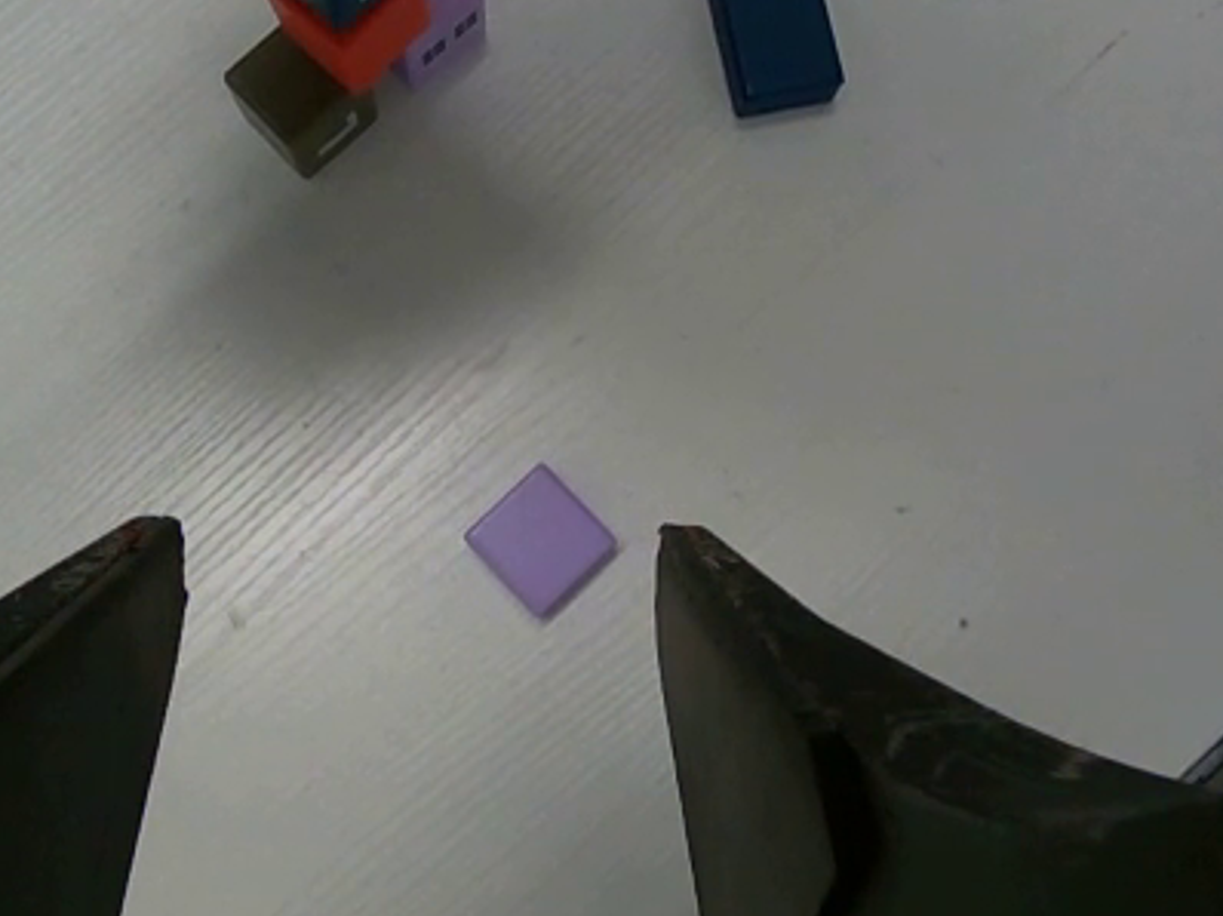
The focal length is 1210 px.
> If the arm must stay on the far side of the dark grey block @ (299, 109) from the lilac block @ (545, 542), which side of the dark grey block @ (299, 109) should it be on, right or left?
left
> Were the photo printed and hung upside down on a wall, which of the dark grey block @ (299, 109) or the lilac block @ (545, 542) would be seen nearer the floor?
the dark grey block
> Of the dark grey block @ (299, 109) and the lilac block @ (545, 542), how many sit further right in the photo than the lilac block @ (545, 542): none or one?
none
